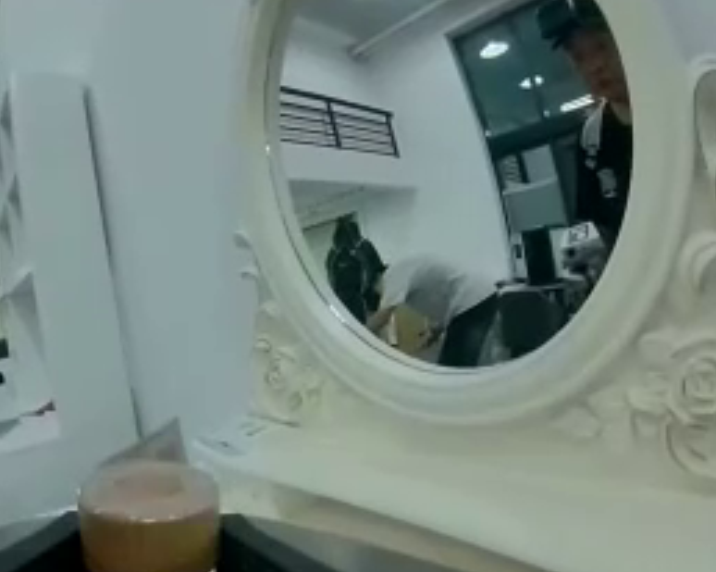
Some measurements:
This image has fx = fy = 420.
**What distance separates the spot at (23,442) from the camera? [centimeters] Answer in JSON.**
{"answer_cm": 83.8}

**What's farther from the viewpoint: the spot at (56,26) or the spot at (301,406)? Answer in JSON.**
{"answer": "spot at (56,26)"}

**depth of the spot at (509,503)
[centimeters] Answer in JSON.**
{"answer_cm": 38.4}

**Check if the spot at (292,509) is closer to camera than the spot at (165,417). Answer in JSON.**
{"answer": true}

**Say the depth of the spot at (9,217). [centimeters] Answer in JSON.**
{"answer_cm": 106.8}

